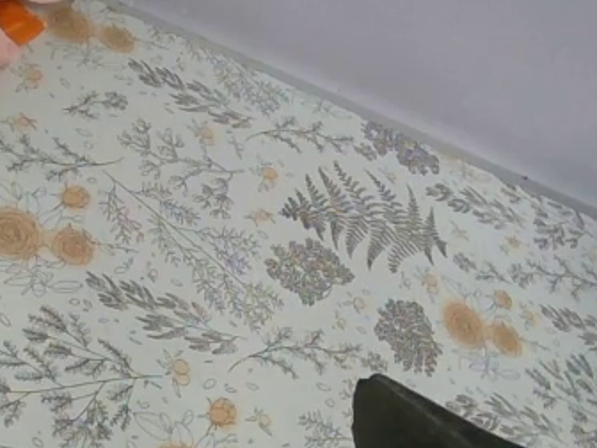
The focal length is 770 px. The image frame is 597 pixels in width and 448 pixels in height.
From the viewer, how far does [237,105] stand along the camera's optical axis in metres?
0.634

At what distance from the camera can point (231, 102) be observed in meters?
0.634

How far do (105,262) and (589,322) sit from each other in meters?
0.440

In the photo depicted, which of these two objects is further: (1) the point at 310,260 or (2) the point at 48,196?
(1) the point at 310,260

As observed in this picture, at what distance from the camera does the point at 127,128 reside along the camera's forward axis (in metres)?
0.559

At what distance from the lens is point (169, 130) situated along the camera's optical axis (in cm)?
58.1

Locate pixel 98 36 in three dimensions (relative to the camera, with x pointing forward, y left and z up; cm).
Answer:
(59.6, 15.8, 14.8)

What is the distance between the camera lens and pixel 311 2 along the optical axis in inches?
25.69

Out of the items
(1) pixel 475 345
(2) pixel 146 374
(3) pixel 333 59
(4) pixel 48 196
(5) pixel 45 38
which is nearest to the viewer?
(2) pixel 146 374

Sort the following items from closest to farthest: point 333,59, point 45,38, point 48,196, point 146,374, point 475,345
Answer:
point 146,374, point 48,196, point 45,38, point 475,345, point 333,59

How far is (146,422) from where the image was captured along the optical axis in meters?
0.442

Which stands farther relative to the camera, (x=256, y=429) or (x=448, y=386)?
(x=448, y=386)

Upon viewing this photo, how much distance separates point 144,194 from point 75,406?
17.0cm

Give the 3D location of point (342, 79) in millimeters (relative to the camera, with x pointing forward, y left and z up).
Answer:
(710, -33, 126)

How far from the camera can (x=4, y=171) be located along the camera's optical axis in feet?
1.583

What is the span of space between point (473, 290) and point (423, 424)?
21.86 inches

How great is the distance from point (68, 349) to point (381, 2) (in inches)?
15.11

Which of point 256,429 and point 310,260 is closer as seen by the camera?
point 256,429

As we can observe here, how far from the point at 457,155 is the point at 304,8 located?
7.99 inches

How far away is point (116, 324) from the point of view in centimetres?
46.6

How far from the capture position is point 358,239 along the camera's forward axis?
62.4 cm

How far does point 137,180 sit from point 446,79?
31.0 cm

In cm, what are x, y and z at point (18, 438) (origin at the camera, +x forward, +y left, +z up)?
(39.5, 15.4, -11.8)
